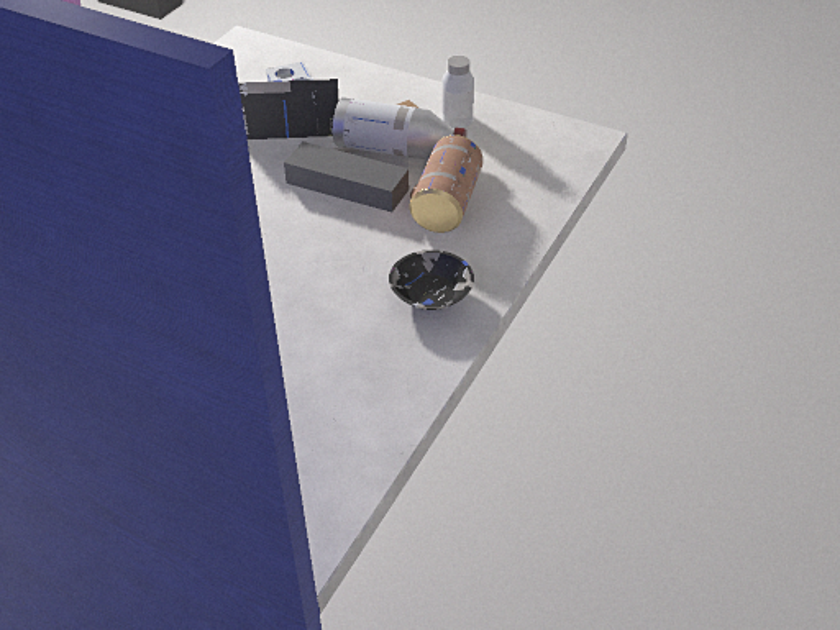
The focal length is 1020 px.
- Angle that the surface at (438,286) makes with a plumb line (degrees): 89
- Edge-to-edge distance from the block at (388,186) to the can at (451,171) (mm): 22
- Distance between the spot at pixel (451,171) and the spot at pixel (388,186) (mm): 86
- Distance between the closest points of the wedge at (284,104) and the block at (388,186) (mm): 57
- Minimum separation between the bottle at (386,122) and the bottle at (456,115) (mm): 41
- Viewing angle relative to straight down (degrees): 46
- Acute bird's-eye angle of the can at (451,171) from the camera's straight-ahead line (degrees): 16
